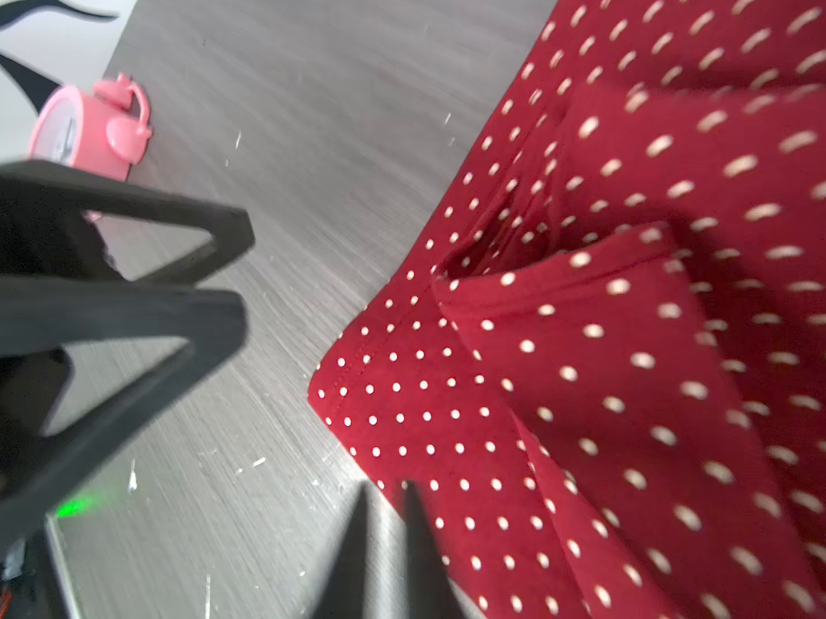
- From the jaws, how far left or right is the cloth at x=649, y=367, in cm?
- About 6.7 cm right.
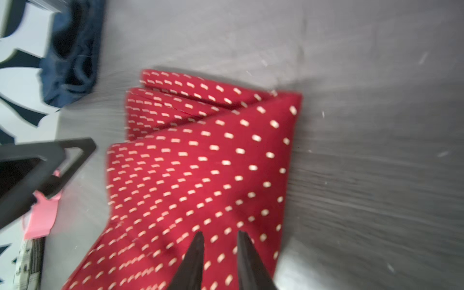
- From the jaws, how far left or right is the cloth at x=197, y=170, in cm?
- About 2.0 cm left.
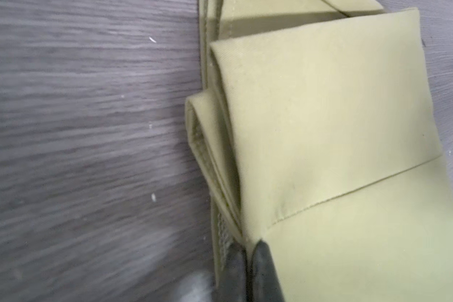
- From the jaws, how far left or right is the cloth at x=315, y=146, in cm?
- About 3.5 cm right.
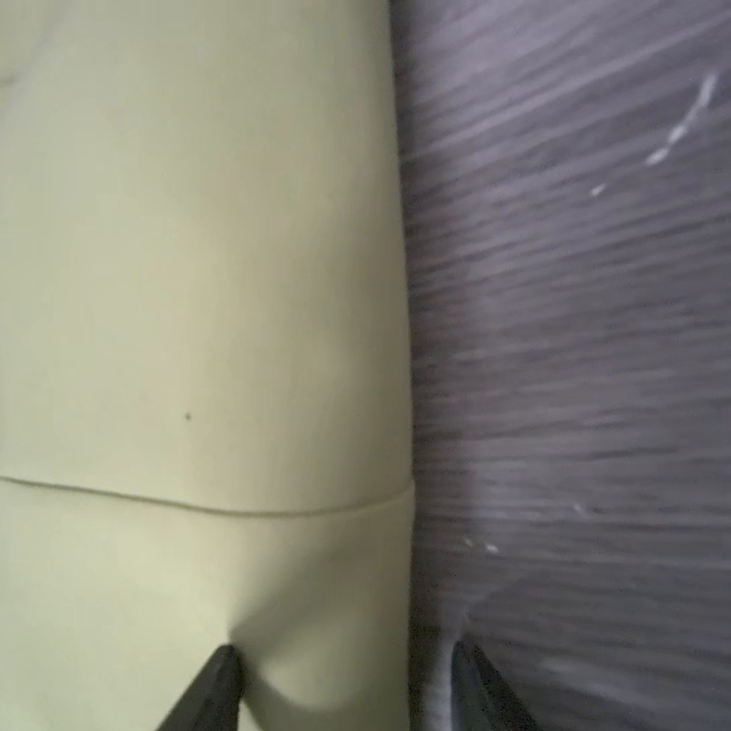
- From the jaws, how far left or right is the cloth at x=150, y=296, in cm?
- About 3.8 cm left.
